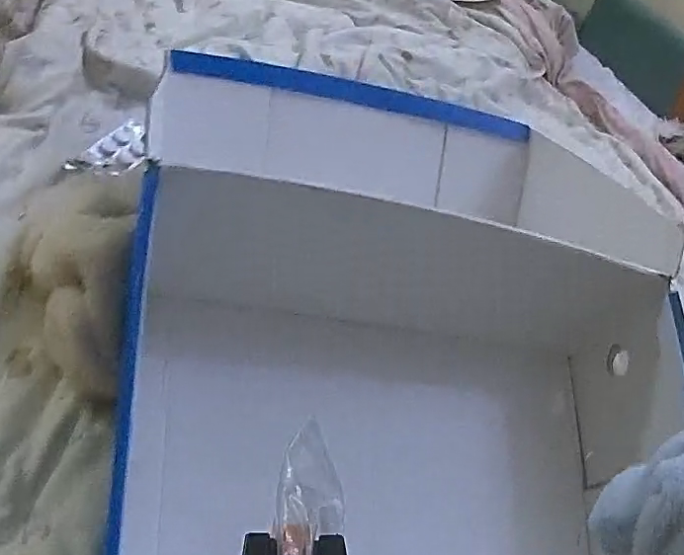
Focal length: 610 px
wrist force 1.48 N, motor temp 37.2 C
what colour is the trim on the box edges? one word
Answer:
Blue
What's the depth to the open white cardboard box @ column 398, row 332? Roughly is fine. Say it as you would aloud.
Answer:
four hundred twenty millimetres
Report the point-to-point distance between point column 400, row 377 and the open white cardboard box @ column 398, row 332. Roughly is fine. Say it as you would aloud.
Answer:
thirty-four millimetres
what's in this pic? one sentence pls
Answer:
An open white box with blue edging sits on rumpled patterned fabric, with a clear plastic packet between dark gripper jaws at the bottom, a fuzzy beige thing on the left, a fluffy light blue thing on the right and a silver blister pack by the box.
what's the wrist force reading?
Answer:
The wrist force is 1.48 N.
